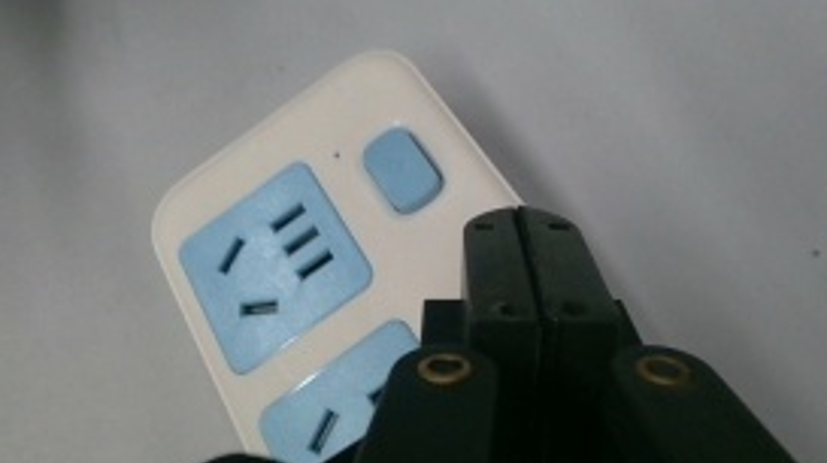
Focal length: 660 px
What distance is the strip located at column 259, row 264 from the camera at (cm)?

That's 14 cm.

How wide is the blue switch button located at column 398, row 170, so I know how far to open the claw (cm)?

1 cm wide.

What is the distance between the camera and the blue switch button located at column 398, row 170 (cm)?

Depth: 13 cm.

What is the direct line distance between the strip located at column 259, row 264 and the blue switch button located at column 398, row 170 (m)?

Around 0.03 m, point to point.

